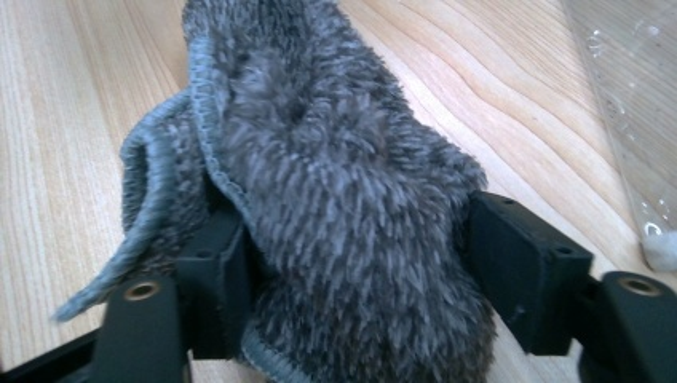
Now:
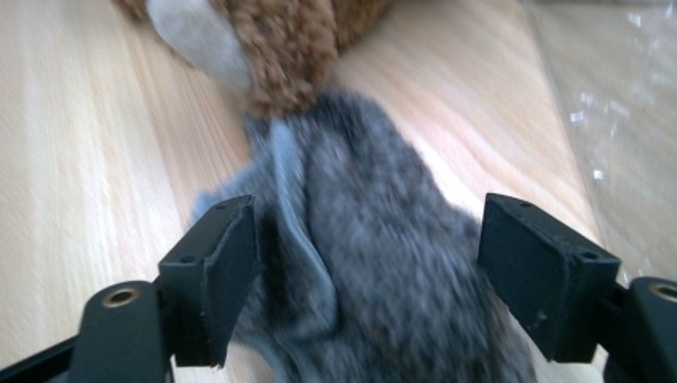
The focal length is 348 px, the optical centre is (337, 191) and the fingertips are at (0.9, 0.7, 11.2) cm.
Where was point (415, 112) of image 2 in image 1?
[392, 32]
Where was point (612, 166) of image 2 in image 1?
[631, 82]
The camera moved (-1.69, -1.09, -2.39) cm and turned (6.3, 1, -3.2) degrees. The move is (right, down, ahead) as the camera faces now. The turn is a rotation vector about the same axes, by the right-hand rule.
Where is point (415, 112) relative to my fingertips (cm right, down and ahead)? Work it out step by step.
Same point in image 1: (392, 32)
Lens distortion: small
With the camera's turn undone = (392, 32) rotated by (-6.3, -1, 3.2) degrees = (391, 79)
Disparity in y = 79 - 112 = -33 px
Pixels from centre = 79 - 191 = -112 px
Depth = (focal length × move down - pixels from centre × move ahead) / disparity = (348 × (-1.09) - (-112) × (-2.39)) / (-33) = (-379.32 - 267.68) / (-33) = -647 / (-33) = 19.6 cm
Right of the camera = (x - centre x) × depth / focal length = (415 - 337) × 19.6 / 348 = 4.4 cm
Down from the camera = (y - centre y) × depth / focal length = (112 - 191) × 19.6 / 348 = -4.4 cm
From the fingertips = (right, down, depth) - fingertips = (4.4, -4.4, 19.6) - (0.9, 0.7, 11.2) = (3.5, -5.1, 8.4) cm
Between the fingers? no
